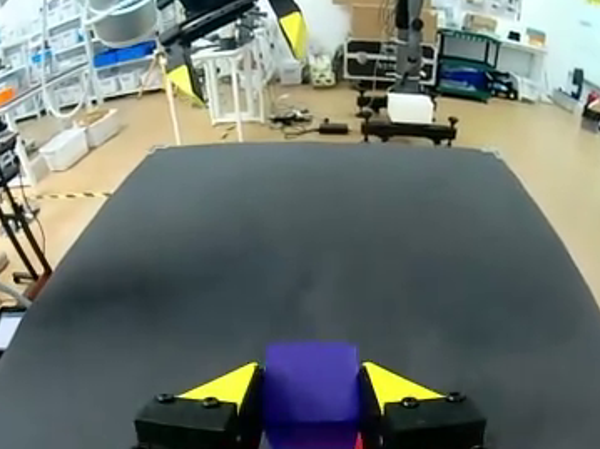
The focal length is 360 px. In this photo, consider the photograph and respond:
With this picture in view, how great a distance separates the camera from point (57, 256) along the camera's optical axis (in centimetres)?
159.7

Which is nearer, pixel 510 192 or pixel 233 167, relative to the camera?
pixel 510 192

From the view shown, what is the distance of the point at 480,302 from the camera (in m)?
0.319

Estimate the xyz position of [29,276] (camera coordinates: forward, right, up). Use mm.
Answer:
(1433, -1421, -246)

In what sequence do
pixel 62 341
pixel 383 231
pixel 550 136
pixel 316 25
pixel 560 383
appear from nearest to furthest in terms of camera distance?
pixel 560 383 → pixel 62 341 → pixel 383 231 → pixel 550 136 → pixel 316 25

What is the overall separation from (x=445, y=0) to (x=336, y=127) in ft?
7.635

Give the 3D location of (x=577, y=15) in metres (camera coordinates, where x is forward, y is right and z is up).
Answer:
(2.822, 3.409, 2.737)

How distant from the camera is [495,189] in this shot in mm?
486

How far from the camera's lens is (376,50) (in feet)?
10.349

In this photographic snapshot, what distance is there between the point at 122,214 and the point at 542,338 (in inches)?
22.00

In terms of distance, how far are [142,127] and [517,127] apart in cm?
343.2

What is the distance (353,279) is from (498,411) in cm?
19.6

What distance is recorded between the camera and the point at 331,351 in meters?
0.107

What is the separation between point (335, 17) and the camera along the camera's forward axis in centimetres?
349.3

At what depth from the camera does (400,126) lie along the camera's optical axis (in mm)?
2146

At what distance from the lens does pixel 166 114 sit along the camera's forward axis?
318.5cm

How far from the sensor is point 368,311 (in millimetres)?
325

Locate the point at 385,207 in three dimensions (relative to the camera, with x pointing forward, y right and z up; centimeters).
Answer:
(45.8, 11.2, 2.3)

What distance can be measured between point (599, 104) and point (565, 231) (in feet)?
8.556

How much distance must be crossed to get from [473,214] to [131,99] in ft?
14.730

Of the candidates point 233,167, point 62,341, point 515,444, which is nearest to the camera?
point 515,444

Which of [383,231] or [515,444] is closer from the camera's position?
[515,444]

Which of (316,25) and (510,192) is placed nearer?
(510,192)
